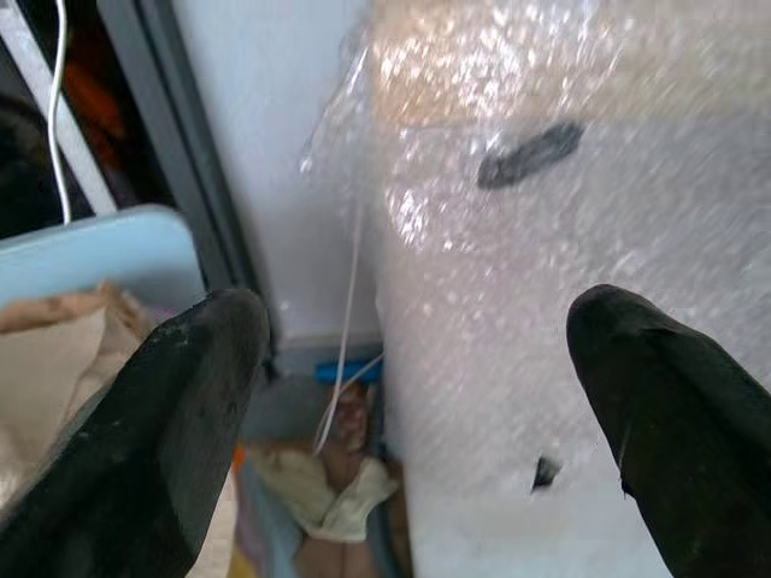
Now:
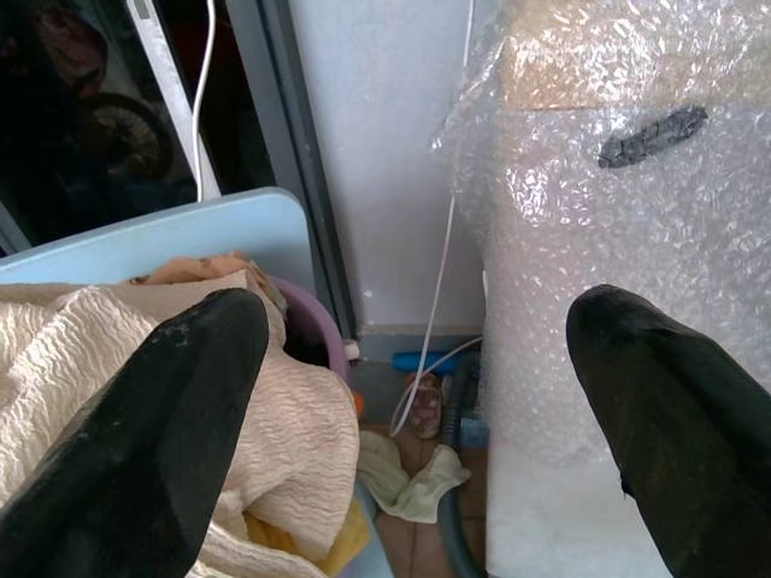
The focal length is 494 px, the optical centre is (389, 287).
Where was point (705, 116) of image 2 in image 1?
[580, 134]
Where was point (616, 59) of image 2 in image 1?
[485, 73]
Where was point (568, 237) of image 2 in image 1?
[453, 263]
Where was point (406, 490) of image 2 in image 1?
[333, 509]
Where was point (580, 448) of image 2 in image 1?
[487, 475]
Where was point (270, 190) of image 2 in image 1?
[148, 209]
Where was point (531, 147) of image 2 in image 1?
[407, 166]
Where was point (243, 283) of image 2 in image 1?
[102, 325]
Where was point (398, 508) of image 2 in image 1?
[325, 529]
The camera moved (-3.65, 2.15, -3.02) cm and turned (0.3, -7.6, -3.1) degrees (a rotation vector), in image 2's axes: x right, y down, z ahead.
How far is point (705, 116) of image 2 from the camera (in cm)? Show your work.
In image 1: (580, 134)
Lens distortion: small
With the camera's turn undone = (580, 134) rotated by (-0.3, 7.6, 3.1) degrees = (668, 140)
Shift in x = 668 − 705 = -37 px
Pixels from centre = 668 − 389 = 279 px
Depth = (focal length × move right − pixels from centre × move ahead) / shift = (494 × (-3.65) − 279 × (-3.02)) / (-37) = (-1803.1 − (-842.58)) / (-37) = -960.52 / (-37) = 26.0 cm
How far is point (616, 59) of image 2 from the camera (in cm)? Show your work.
In image 1: (485, 73)
Lens distortion: small
With the camera's turn undone = (485, 73) rotated by (-0.3, 7.6, 3.1) degrees = (567, 76)
Shift in x = 567 − 616 = -49 px
Pixels from centre = 567 − 389 = 178 px
Depth = (focal length × move right − pixels from centre × move ahead) / shift = (494 × (-3.65) − 178 × (-3.02)) / (-49) = (-1803.1 − (-537.56)) / (-49) = -1265.54 / (-49) = 25.8 cm
